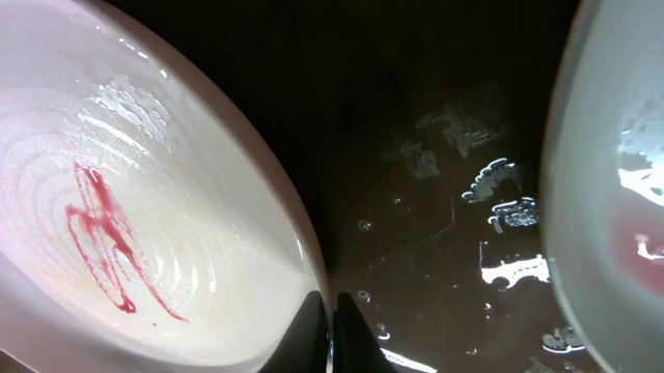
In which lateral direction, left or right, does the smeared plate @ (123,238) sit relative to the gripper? Left
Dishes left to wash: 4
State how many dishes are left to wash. 4 dishes
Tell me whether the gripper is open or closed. Nearly closed
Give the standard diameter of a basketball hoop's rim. A standard basketball hoop's rim is 18 inches (about 46 cm) in diameter.
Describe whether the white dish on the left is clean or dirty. Dirty, with red smears
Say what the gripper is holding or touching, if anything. The gripper's black fingertips are at the rim of the white plate on the left.
